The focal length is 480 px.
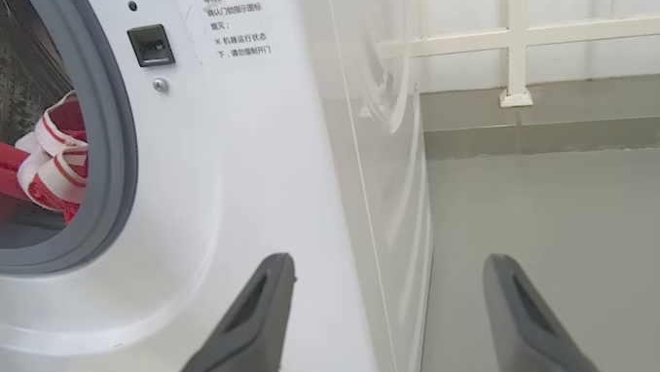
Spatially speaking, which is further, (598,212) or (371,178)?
(598,212)

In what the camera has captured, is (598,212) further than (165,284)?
Yes

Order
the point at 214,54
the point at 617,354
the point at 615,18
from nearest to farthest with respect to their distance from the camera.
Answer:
the point at 214,54 < the point at 617,354 < the point at 615,18

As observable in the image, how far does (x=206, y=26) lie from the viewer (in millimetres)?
259

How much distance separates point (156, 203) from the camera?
0.355m

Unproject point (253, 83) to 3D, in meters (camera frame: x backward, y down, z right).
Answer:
(-0.268, -0.055, -0.041)

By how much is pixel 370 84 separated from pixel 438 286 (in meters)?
0.462

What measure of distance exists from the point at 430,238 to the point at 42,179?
55.3cm

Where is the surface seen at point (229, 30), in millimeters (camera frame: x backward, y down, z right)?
(-257, -79, -51)

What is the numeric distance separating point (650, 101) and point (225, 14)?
3.603 ft

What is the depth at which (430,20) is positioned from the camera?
46.33 inches

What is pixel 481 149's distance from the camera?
1098 millimetres

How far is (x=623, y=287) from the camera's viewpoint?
66.5 centimetres

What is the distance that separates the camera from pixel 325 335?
0.356 metres

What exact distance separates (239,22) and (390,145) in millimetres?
226

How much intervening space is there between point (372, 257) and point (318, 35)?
163mm

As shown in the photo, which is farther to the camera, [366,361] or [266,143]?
[366,361]

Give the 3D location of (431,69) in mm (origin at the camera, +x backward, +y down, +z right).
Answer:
(-1248, -300, 260)

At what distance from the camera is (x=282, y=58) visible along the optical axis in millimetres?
257

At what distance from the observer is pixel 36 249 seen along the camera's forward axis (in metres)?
0.420

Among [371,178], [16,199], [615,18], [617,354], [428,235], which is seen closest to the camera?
[371,178]

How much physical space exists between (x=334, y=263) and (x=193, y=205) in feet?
0.355

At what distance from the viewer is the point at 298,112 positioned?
0.270 meters
